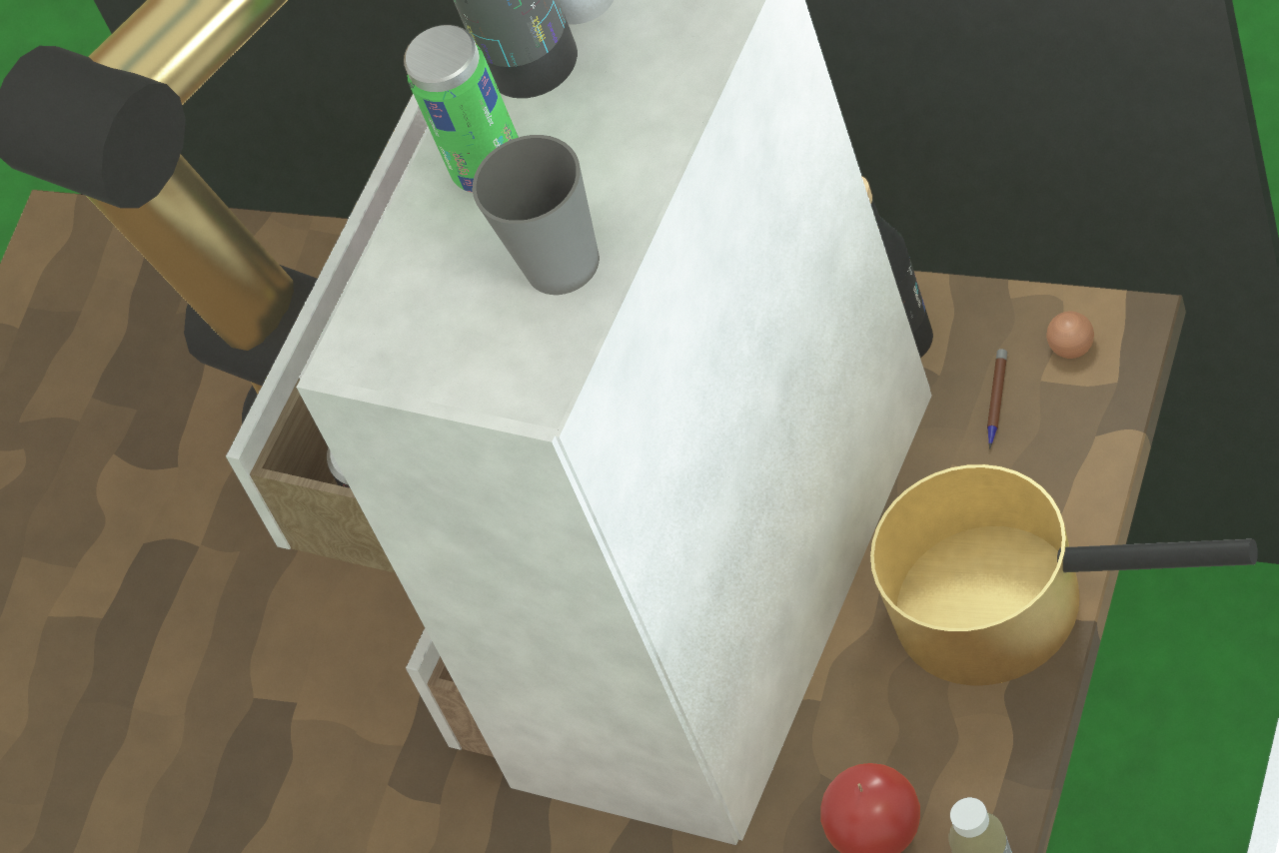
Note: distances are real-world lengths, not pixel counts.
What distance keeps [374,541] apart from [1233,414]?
4.219ft

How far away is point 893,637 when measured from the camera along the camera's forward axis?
12.144ft

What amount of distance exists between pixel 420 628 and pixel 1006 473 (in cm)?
56.4

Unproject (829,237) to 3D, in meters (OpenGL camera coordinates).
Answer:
(0.160, 0.159, -3.537)

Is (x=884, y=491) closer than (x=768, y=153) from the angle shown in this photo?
No

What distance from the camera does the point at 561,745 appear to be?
3588 millimetres

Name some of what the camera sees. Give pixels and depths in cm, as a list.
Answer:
- cup (540,211): 320.8 cm
- pen (996,395): 380.9 cm

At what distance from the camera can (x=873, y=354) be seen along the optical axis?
3.684 meters

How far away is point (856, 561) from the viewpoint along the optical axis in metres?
3.745

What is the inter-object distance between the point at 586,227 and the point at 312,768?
31.68 inches

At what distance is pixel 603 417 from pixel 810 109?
1.302 ft

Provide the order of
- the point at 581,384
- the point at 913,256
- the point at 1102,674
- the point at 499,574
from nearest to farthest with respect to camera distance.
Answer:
the point at 581,384 → the point at 499,574 → the point at 913,256 → the point at 1102,674

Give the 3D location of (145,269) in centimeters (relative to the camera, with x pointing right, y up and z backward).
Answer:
(-48.7, 15.5, -415.2)

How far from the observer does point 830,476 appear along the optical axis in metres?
3.647

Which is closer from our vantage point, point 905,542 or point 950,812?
point 950,812

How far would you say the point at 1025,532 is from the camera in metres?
3.725

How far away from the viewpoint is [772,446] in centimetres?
351.2

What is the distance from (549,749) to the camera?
11.827 feet
